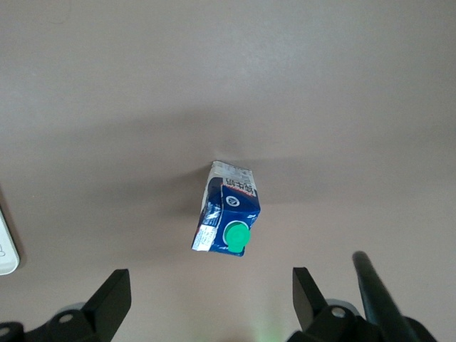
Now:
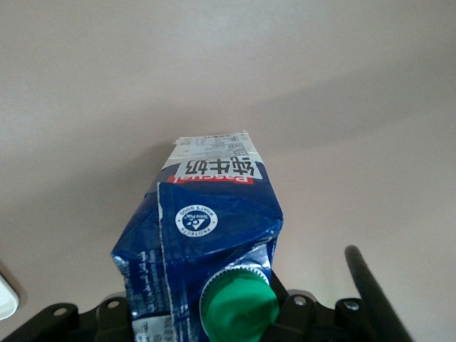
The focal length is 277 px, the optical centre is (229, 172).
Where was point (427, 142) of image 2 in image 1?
[372, 210]
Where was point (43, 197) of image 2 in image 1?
[62, 184]
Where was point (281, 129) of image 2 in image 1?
[257, 174]
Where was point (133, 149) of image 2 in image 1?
[141, 165]
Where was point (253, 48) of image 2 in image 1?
[247, 111]
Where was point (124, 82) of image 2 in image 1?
[146, 115]
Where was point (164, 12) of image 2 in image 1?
[187, 73]
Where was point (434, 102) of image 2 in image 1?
[381, 180]
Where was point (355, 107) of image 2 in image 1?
[318, 170]
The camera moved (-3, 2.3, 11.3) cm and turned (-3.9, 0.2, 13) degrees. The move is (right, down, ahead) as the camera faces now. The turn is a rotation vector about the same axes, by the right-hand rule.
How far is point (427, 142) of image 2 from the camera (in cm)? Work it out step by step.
Match in image 1: (372, 210)
Lens distortion: small
Without the rotation = (372, 210) rotated by (3.9, -0.2, -13) degrees = (373, 158)
Shift in x = 373 - 427 = -54 px
Pixels from centre = 373 - 229 = 144 px
Depth = (focal length × move right - pixels from centre × move ahead) / shift = (277 × (-3) - 144 × 11.3) / (-54) = (-831 - 1627.2) / (-54) = -2458.2 / (-54) = 45.5 cm
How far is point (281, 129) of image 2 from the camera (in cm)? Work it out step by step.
Match in image 1: (257, 174)
Lens distortion: small
Without the rotation = (257, 174) rotated by (3.9, -0.2, -13) degrees = (254, 149)
Shift in x = 254 - 281 = -27 px
Pixels from centre = 254 - 229 = 25 px
Depth = (focal length × move right - pixels from centre × move ahead) / shift = (277 × (-3) - 25 × 11.3) / (-27) = (-831 - 282.5) / (-27) = -1113.5 / (-27) = 41.2 cm
